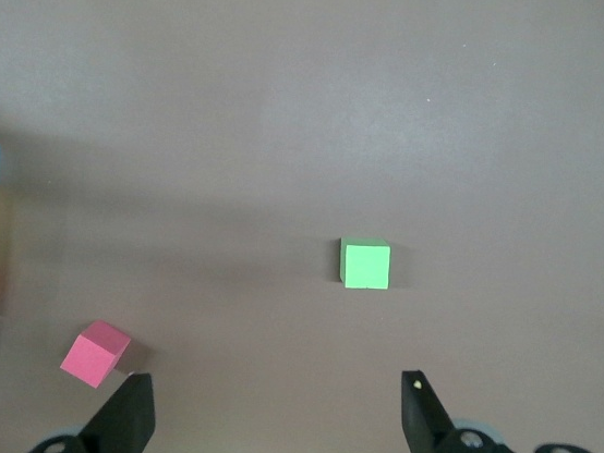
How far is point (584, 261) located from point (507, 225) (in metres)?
0.132

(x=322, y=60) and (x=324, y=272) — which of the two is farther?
(x=324, y=272)

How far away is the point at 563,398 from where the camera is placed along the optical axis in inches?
25.81

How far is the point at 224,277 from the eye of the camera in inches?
25.05

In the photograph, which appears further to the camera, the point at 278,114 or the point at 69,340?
the point at 69,340

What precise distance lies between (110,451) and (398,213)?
54.1 centimetres

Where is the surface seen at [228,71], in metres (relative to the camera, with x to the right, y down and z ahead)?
(-0.103, -0.217, 0.588)

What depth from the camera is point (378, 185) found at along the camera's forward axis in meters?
0.609

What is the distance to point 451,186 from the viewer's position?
0.607m

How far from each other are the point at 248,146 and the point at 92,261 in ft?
0.964

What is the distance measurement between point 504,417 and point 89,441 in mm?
711

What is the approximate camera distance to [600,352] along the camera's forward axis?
2.108 ft

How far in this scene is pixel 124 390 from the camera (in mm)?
135

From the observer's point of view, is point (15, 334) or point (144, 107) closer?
point (144, 107)

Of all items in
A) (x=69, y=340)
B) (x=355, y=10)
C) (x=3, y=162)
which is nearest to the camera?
(x=355, y=10)

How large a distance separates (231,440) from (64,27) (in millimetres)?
665

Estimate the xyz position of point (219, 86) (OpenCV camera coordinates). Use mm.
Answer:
(-115, -197, 591)

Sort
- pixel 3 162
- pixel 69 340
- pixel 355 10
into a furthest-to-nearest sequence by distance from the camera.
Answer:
1. pixel 69 340
2. pixel 3 162
3. pixel 355 10

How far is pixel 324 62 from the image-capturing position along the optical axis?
1.914 ft

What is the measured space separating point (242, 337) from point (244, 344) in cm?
1.3

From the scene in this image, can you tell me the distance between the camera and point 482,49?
1.891 ft

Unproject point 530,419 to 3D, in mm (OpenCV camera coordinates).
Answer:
(363, 308, 662)

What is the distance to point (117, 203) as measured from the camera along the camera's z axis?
62.1 centimetres
